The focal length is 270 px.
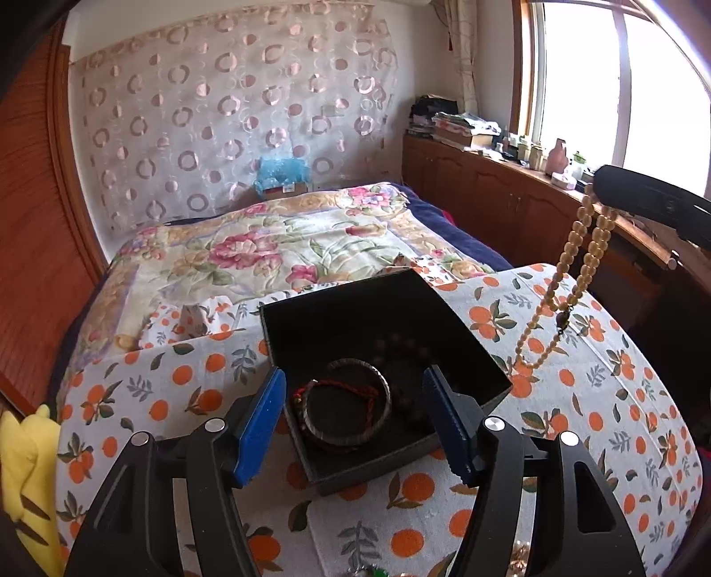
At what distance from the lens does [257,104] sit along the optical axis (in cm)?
136.6

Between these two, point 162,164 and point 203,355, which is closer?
point 203,355

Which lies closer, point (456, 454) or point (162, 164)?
point (456, 454)

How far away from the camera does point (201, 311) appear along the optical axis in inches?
21.10

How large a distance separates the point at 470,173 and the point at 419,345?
1.586 metres

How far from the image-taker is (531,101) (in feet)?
3.877

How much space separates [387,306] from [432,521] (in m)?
0.170

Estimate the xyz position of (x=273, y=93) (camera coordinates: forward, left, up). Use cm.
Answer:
(135.9, 53.8, 137.6)

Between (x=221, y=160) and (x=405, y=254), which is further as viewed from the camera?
(x=221, y=160)

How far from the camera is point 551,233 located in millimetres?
1038

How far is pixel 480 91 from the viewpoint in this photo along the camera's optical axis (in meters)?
1.410

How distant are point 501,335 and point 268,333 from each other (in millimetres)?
214

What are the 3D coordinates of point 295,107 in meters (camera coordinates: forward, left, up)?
(1.481, 0.405, 1.320)

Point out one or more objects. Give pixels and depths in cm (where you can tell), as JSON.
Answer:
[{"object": "yellow plush toy", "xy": [22, 470]}, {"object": "black box", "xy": [422, 318], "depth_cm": 21.7}, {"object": "cream bead necklace", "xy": [590, 264]}, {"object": "silver bangle", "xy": [382, 395]}, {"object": "flowered quilt", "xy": [266, 240], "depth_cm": 96.8}, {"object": "red braided cord bracelet", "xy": [342, 391]}]

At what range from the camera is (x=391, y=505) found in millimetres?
137

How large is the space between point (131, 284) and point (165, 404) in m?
0.814

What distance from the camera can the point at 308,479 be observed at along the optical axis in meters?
0.104

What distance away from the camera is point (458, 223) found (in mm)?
1657
